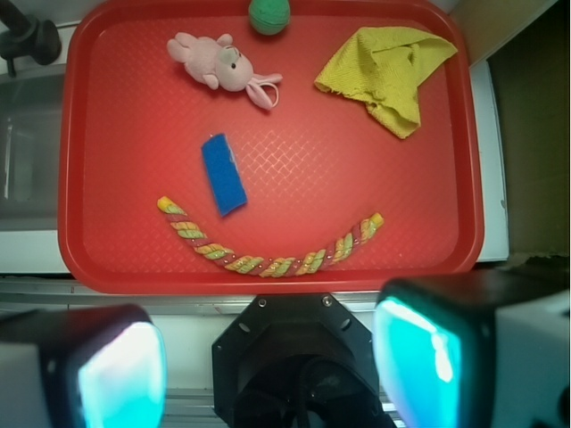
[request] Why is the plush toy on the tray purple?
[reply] It isn't purple; it's pink.
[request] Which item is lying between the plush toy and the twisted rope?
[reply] The blue block.
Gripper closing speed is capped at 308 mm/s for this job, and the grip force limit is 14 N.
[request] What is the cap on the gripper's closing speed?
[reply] 308 mm/s.
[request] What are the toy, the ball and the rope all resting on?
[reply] A red tray.
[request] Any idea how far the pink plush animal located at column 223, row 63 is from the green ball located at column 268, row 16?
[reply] 6.5 cm
